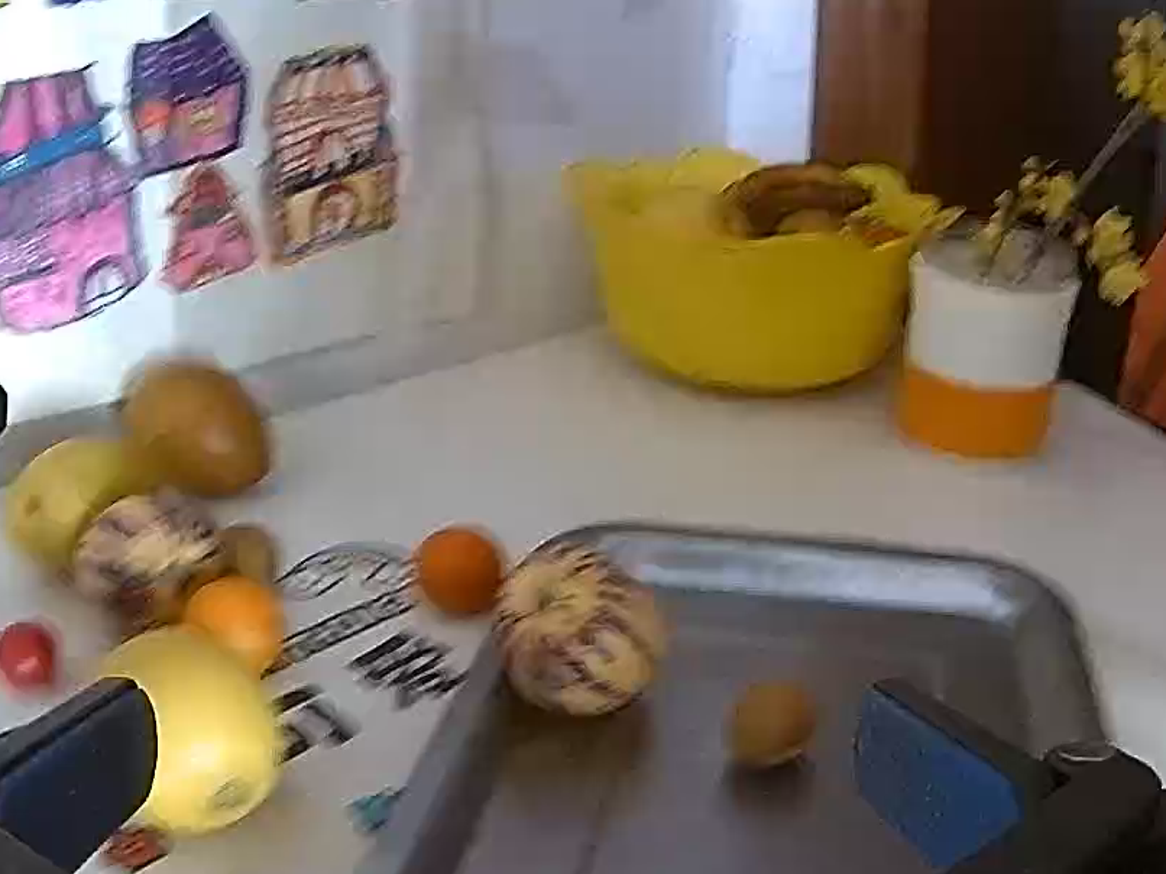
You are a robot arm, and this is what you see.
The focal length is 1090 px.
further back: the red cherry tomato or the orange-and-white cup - The orange-and-white cup.
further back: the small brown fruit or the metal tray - The metal tray.
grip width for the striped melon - 5.3 centimetres.
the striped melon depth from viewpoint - 29.3 centimetres.
